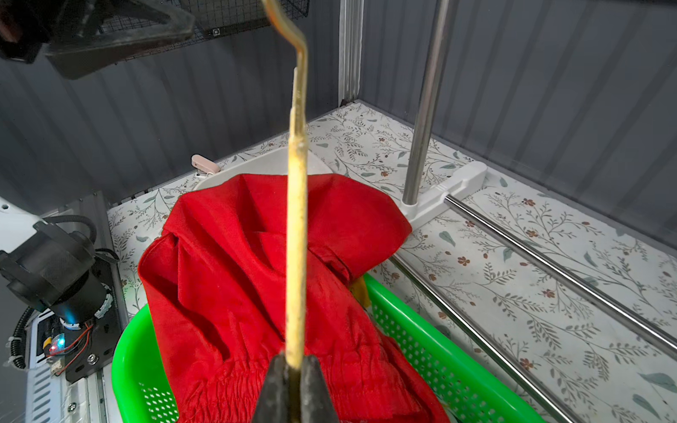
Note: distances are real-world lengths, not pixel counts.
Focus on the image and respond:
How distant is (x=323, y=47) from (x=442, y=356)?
0.756m

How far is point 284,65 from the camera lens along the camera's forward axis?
2.411 feet

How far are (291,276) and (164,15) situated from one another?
0.555 ft

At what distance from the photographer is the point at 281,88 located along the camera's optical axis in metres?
0.762

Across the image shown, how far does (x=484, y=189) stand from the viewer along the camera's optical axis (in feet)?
1.942

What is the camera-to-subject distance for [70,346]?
1.121 ft

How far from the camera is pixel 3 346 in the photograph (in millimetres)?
348

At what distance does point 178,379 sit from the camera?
25.4 centimetres

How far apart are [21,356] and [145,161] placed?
407 millimetres

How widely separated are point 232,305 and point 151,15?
0.201 m

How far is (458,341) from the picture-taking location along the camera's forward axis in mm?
385

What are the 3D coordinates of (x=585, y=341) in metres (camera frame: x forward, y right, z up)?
(0.396, 0.294, -0.146)

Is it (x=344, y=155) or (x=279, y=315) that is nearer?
(x=279, y=315)

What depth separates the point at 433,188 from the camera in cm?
52.8

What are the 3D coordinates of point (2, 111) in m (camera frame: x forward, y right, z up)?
(0.420, -0.588, 0.163)

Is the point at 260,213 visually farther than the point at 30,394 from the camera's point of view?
No

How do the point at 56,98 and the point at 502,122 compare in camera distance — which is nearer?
the point at 56,98
